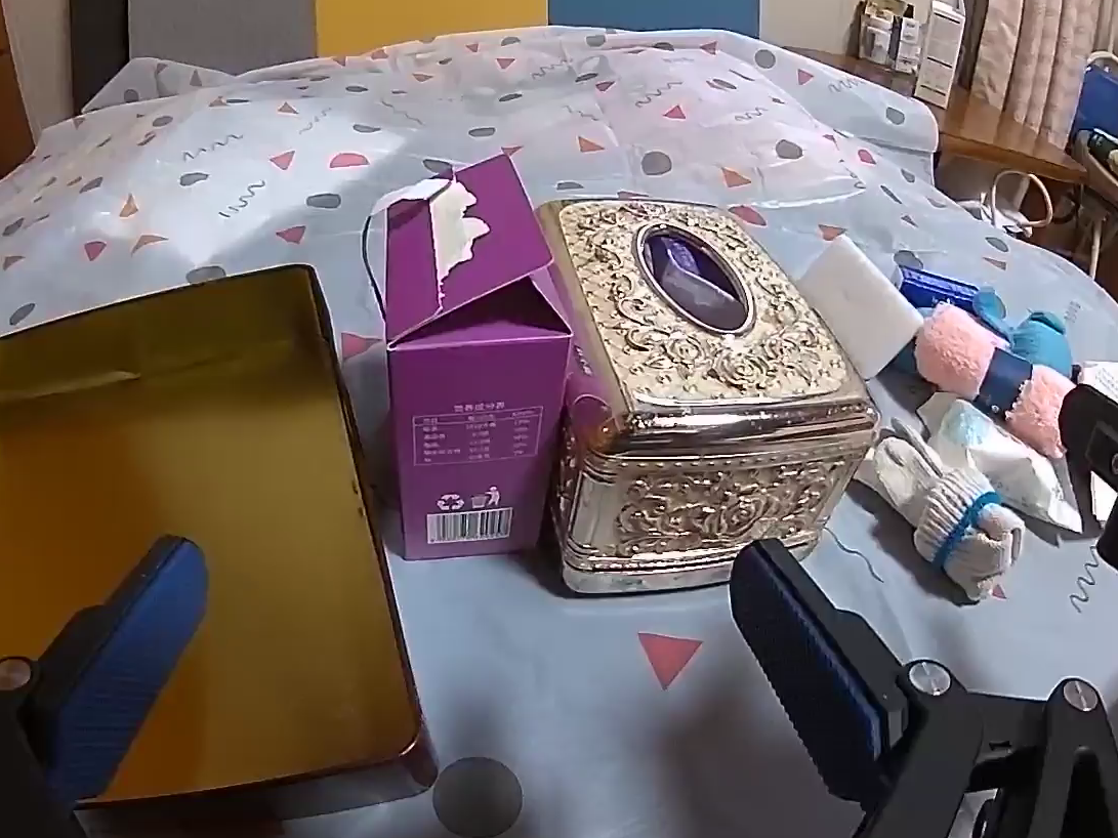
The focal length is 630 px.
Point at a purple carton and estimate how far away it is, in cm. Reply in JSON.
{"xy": [481, 338], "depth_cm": 19.7}
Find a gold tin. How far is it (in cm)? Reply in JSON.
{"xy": [703, 441], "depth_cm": 19.6}
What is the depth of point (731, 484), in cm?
20.8
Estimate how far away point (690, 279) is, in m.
0.254
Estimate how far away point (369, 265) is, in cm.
45.0
